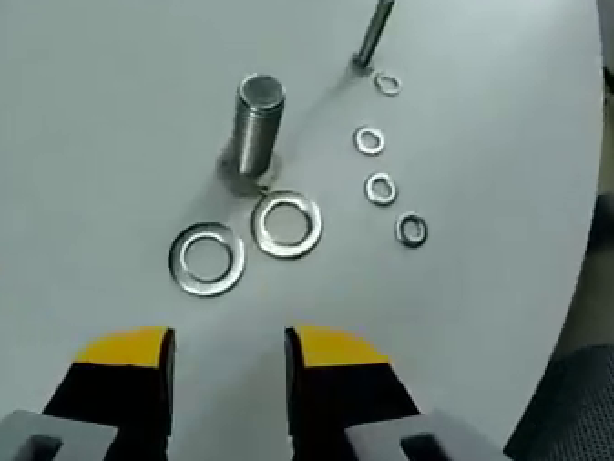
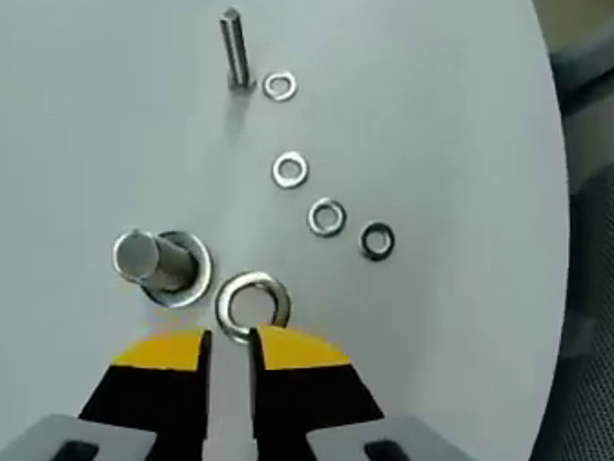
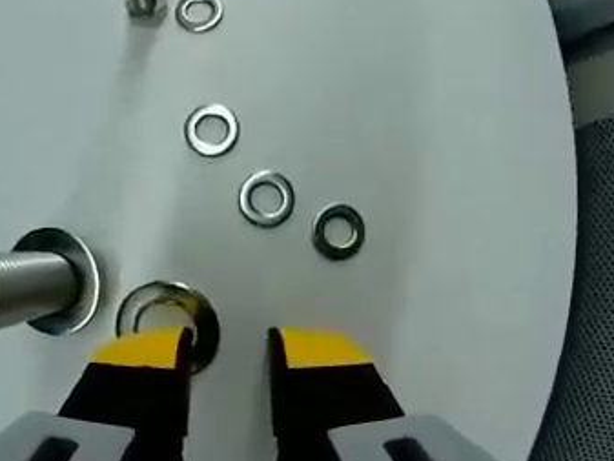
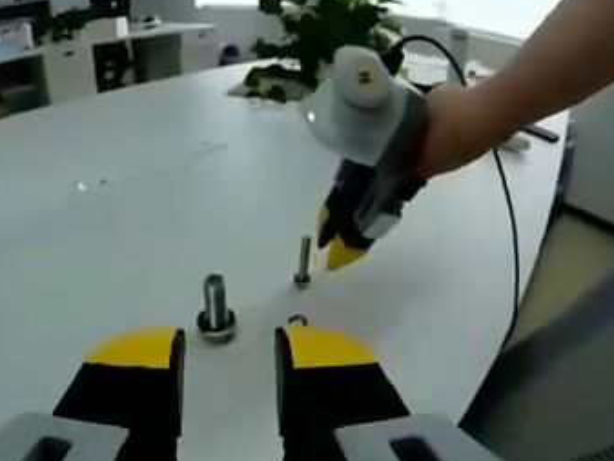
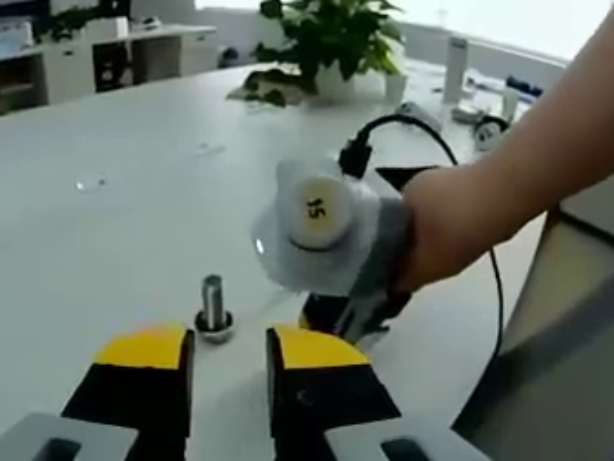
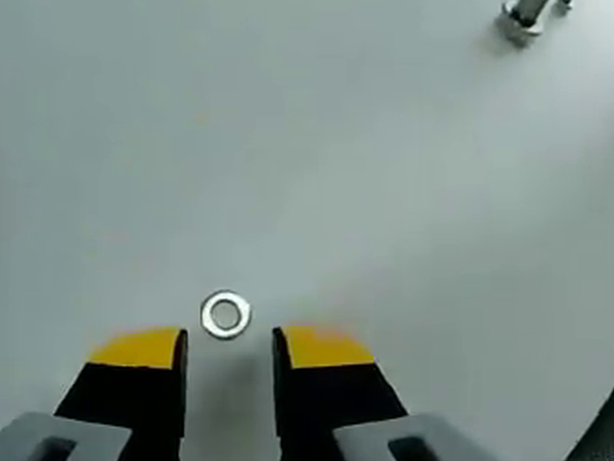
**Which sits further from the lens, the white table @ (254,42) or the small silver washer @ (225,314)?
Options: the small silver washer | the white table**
the white table

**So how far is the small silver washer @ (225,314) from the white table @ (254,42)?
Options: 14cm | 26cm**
14cm

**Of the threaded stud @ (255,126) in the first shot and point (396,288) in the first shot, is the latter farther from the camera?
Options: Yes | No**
Yes

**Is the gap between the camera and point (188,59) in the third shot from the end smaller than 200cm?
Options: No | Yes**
No

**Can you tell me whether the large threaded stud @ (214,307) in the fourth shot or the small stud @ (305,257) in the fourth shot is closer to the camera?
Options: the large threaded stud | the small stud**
the large threaded stud

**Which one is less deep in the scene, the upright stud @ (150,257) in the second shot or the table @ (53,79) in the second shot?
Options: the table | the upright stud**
the upright stud

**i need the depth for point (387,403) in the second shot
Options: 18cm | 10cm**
18cm

